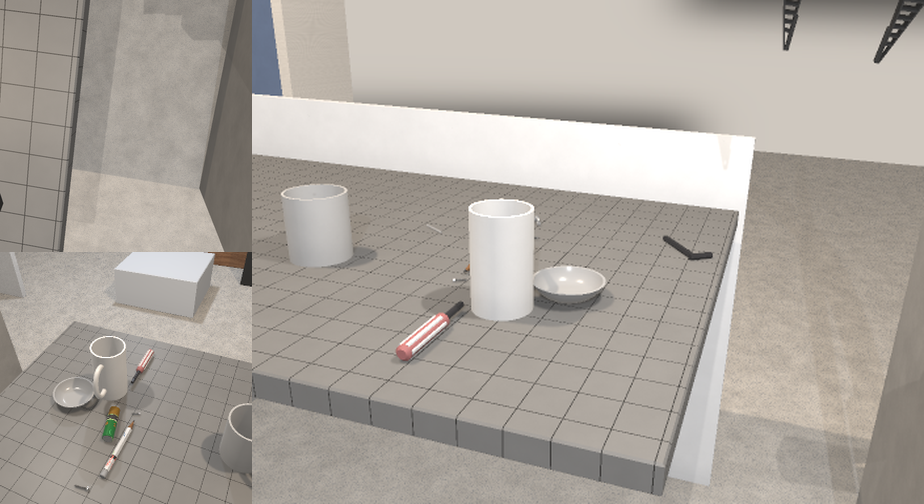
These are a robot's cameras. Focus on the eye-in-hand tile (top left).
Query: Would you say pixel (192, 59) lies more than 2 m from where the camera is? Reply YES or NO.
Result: NO
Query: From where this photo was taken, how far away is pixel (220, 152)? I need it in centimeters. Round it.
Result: 83 cm
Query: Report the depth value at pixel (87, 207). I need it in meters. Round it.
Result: 1.05 m
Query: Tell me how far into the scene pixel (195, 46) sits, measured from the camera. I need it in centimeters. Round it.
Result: 93 cm
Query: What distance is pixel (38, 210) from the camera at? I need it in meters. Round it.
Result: 0.39 m
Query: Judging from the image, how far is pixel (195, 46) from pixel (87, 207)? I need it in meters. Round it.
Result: 0.61 m
